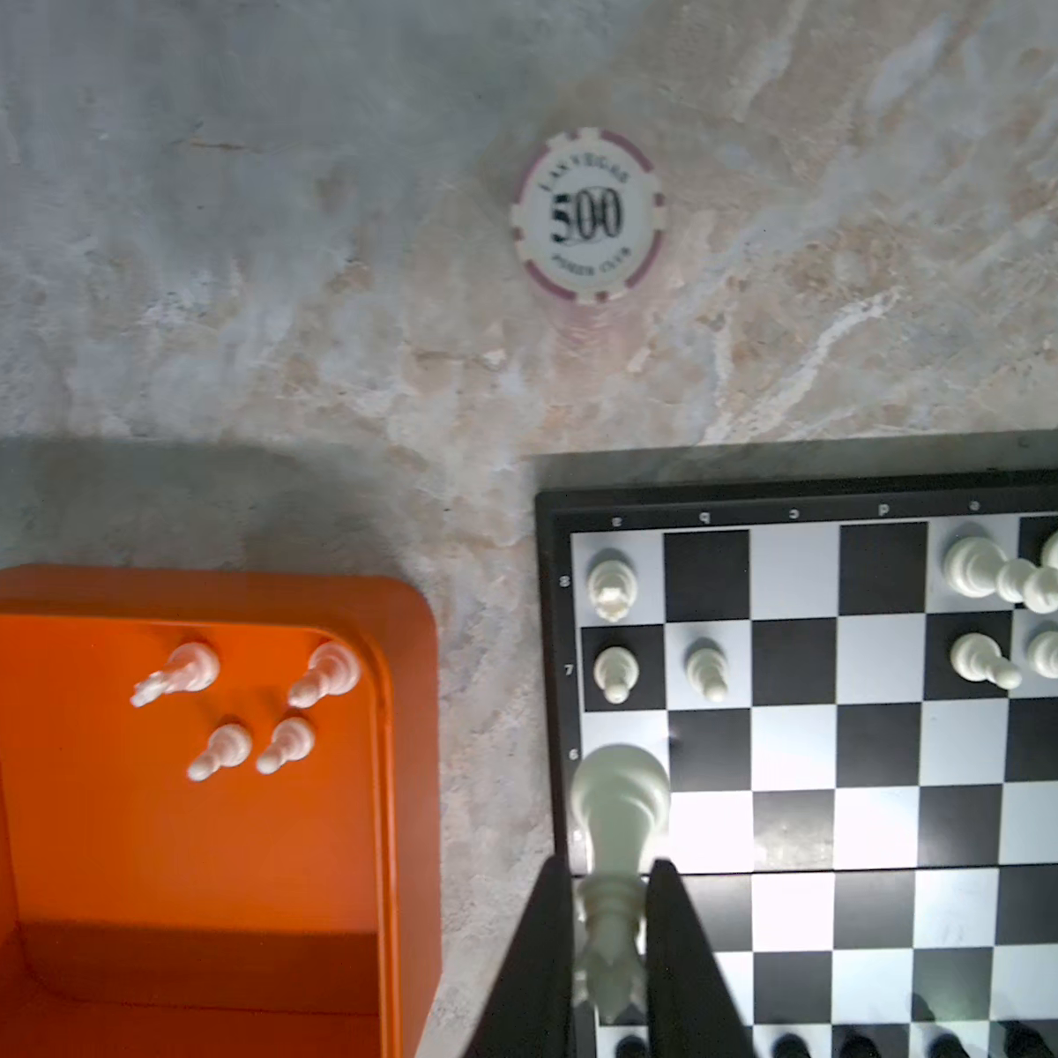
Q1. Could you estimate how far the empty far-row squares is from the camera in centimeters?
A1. 21.5 cm

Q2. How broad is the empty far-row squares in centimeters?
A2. 3.1 cm

